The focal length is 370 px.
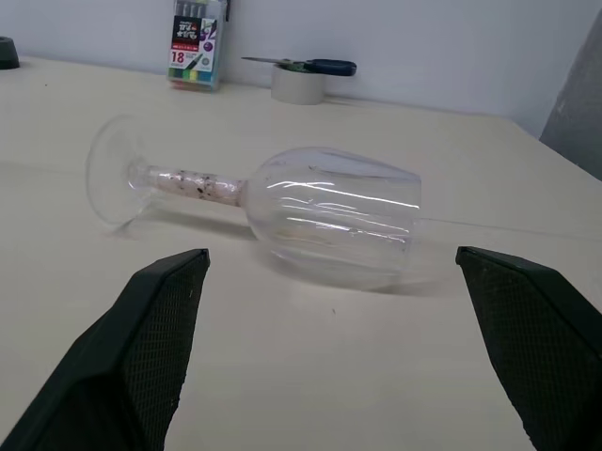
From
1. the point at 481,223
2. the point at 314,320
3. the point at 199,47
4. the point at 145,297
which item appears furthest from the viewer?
the point at 199,47

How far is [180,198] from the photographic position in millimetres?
274

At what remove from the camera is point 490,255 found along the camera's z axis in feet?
0.30

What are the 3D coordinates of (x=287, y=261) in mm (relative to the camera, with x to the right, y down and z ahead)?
(-6, 22, 226)

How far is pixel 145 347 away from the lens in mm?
63

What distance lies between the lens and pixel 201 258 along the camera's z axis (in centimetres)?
9.6

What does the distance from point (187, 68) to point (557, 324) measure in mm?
582

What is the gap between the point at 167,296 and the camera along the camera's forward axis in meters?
0.07

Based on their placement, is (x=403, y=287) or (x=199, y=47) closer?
(x=403, y=287)

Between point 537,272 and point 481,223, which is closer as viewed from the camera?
point 537,272

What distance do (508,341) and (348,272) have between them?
146mm

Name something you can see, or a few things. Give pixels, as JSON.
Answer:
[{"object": "wine glass", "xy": [281, 210]}]

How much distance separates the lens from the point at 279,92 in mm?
576

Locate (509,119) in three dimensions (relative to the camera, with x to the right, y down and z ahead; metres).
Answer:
(0.384, -0.191, 0.660)

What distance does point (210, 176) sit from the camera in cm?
23.2

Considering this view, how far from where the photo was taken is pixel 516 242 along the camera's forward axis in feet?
0.93

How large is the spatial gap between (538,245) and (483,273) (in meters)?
0.24
